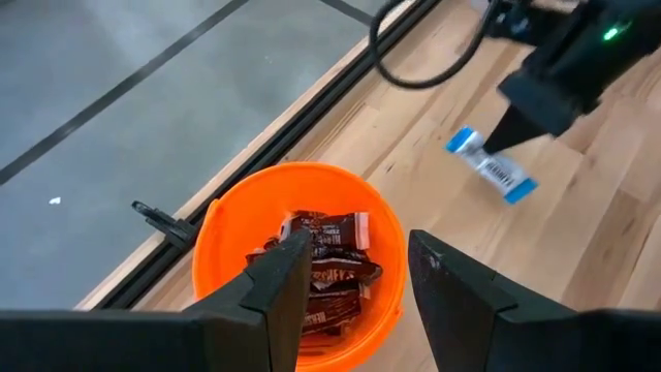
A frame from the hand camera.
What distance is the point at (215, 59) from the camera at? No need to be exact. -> 168 cm
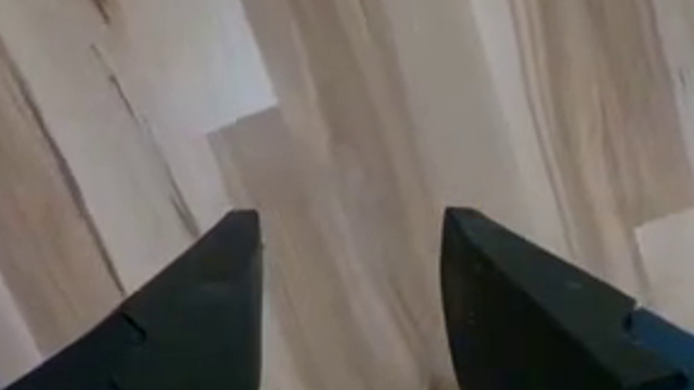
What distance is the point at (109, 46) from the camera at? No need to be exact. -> 30 cm
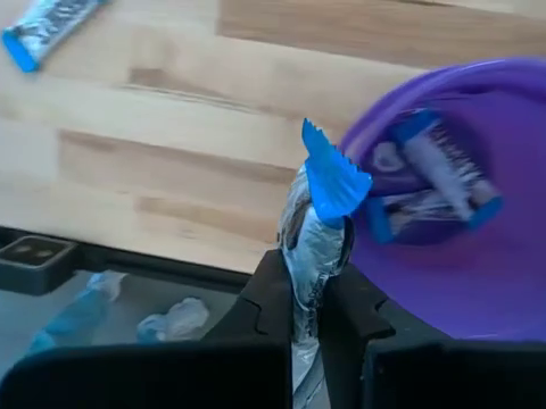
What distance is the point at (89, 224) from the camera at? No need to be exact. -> 32 cm
